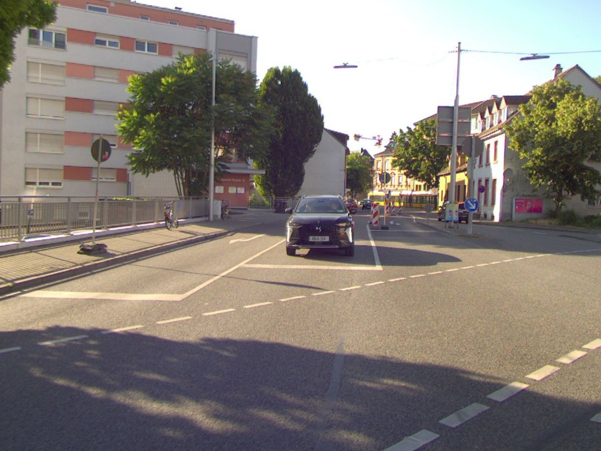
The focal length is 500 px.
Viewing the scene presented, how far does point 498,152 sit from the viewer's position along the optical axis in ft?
138

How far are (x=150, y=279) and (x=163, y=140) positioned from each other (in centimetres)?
1795

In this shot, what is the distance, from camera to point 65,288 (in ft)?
27.6

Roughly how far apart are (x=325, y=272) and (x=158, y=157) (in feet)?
64.8

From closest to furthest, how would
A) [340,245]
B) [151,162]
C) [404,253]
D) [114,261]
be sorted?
[114,261]
[340,245]
[404,253]
[151,162]

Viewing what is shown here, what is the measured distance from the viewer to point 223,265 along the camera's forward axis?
11272 millimetres

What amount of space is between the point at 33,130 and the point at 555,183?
41134mm

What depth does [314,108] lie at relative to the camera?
5656 centimetres

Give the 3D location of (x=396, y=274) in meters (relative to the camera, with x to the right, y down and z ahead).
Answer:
(1.88, 0.93, 10.02)

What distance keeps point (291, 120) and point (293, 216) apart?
4344 centimetres

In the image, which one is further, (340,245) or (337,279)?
(340,245)

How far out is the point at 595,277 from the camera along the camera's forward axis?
10234mm

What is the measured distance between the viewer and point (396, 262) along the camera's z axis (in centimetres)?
1198

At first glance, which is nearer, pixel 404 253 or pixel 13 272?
pixel 13 272

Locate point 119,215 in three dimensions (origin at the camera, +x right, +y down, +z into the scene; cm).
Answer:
(-670, -34, 1791)

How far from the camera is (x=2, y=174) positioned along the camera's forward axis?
37541 mm

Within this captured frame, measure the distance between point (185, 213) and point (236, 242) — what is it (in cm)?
893

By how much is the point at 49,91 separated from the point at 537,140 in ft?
124

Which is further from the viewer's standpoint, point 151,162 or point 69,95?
point 69,95

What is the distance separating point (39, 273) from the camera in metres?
9.24

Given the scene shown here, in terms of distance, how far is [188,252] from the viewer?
45.9ft

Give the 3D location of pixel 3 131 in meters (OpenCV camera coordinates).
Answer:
(-23.49, -7.10, 37.29)

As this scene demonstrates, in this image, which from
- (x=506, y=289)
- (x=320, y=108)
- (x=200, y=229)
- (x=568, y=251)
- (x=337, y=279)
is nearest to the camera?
(x=506, y=289)
